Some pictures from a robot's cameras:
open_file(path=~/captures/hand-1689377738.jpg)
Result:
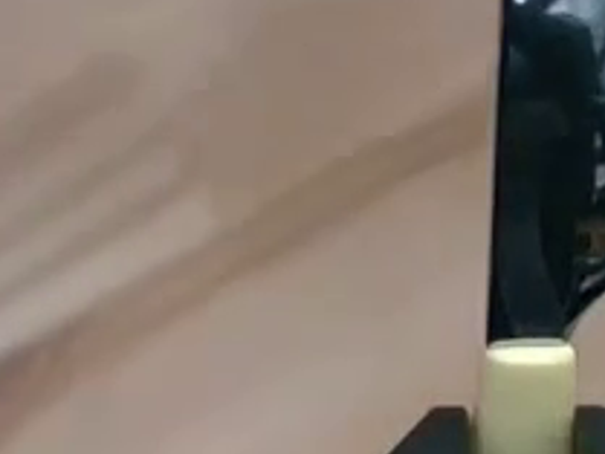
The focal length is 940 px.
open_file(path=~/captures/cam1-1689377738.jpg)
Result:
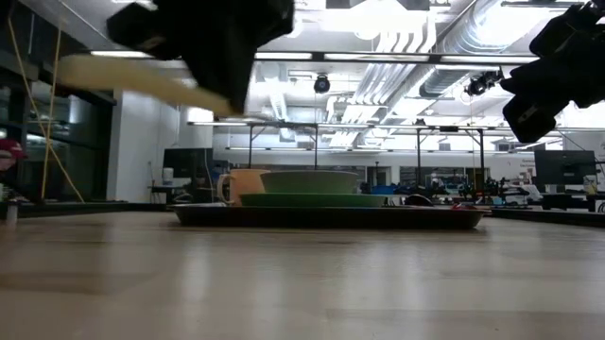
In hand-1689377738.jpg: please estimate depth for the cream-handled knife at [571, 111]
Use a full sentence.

The range from the camera to the cream-handled knife at [571, 111] is 0.10m.

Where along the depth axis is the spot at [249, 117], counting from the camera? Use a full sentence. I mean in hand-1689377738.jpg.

Relative to the camera, the spot at [249, 117] sits at a depth of 0.19m.

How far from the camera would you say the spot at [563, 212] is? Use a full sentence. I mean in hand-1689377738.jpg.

Relative to the camera, the spot at [563, 212] sits at a depth of 0.10m.

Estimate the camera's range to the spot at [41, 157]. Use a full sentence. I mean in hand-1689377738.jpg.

Relative to the camera, the spot at [41, 157] sits at a depth of 0.19m.

